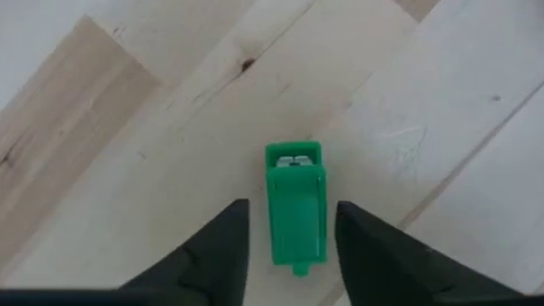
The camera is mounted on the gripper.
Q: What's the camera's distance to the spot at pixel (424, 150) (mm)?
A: It's about 125 mm away.
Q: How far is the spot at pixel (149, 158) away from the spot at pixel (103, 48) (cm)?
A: I'd say 4.2 cm.
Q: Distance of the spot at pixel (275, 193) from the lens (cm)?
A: Estimated at 10.8 cm.
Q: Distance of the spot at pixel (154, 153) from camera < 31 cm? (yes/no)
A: Yes
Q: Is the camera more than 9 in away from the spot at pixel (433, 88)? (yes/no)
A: No
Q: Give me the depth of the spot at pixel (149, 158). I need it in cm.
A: It's about 12.9 cm away.
